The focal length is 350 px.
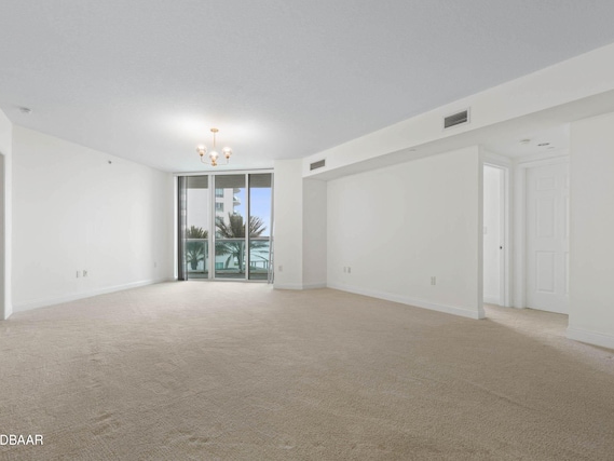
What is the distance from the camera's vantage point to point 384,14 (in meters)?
2.52

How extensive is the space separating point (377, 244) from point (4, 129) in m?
5.80

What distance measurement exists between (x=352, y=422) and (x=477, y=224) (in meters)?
3.58

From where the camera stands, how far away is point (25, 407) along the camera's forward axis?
7.20 feet

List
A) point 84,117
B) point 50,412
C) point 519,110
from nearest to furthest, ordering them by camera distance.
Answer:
point 50,412
point 519,110
point 84,117

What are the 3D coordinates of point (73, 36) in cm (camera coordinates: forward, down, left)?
(270, -153, 184)

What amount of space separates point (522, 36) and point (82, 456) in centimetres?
405

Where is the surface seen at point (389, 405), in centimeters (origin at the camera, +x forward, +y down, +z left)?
(226, 113, -53)

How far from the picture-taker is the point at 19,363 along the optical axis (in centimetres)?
297

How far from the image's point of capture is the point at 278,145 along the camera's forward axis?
6.15 meters

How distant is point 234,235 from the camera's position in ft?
27.9

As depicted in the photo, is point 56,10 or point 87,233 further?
point 87,233

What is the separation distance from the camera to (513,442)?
6.15 ft

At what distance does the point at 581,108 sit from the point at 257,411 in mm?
3885

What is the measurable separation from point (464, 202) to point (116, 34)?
4.48 meters

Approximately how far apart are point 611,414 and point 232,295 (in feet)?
17.8

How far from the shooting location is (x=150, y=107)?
4.21 m

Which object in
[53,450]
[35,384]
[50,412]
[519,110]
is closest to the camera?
[53,450]

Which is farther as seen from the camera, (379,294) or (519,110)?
(379,294)

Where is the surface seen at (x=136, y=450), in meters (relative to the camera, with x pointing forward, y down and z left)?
(1.77, 1.13, 0.88)

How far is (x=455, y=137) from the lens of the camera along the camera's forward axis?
4.37 metres

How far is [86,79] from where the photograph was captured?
136 inches

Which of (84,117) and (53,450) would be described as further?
(84,117)
